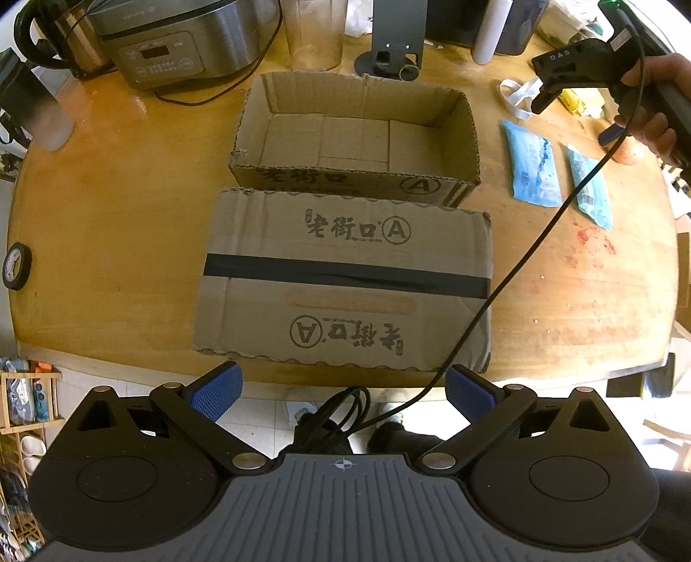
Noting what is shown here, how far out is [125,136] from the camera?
1.129ft

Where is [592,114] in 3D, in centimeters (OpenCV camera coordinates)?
(46.6, -33.0, 39.2)

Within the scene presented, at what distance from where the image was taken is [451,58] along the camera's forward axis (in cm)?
39.2

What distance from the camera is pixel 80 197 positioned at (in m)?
0.33

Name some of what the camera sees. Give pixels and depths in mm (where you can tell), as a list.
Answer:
- flat cardboard lid [345,281]: 229 mm
- open cardboard box [354,138]: 344 mm
- glass jar [312,34]
- cooker [172,39]
- tape roll [17,266]

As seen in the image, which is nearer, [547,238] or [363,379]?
[363,379]

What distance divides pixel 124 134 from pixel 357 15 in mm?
389

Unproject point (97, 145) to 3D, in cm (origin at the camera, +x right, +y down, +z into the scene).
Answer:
(-37.3, -22.2, 34.1)

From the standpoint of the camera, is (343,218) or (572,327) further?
(572,327)

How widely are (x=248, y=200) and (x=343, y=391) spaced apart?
19.3cm

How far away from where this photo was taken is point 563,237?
1.117 ft

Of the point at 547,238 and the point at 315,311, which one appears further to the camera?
the point at 547,238

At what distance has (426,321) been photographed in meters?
0.23

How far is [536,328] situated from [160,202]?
1.514ft

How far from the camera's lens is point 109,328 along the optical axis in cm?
29.7

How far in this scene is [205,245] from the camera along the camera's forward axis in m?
0.32

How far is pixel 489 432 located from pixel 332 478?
0.04 meters

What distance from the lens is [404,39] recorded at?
0.30 metres
